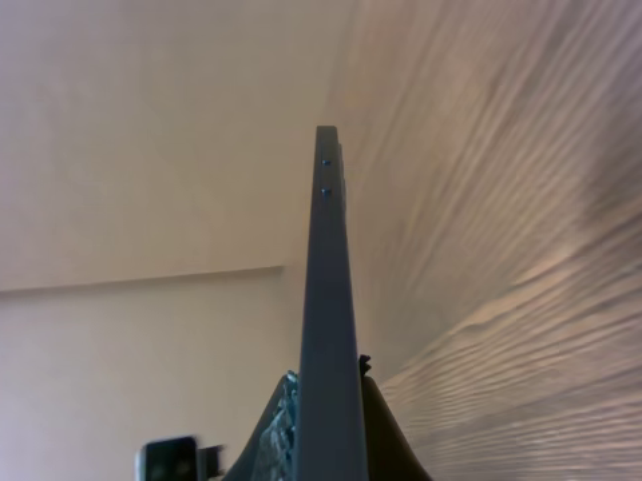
> what is distance of pixel (210, 158) to the camera
Answer in inches. Reply in plain English.
Roughly 26.8 in.
> Find the depth of pixel (371, 104). Answer in inches. Reply in plain English.
It's 19.0 in away.
> please estimate depth for pixel (15, 333)
Answer in inches. Reply in plain English.
Approximately 37.5 in.
> Depth reading at pixel (15, 169)? Answer in inches. Reply in plain English.
Roughly 24.5 in.
> How far would I have to move to get from pixel (462, 132) to pixel (90, 67) in a straight line? Answer in inches. Reply in plain English.
Just about 17.0 in.
> If I'm looking through this camera, how far away is pixel (462, 132)? Answer in inches. Reply in plain English.
Looks like 12.9 in.
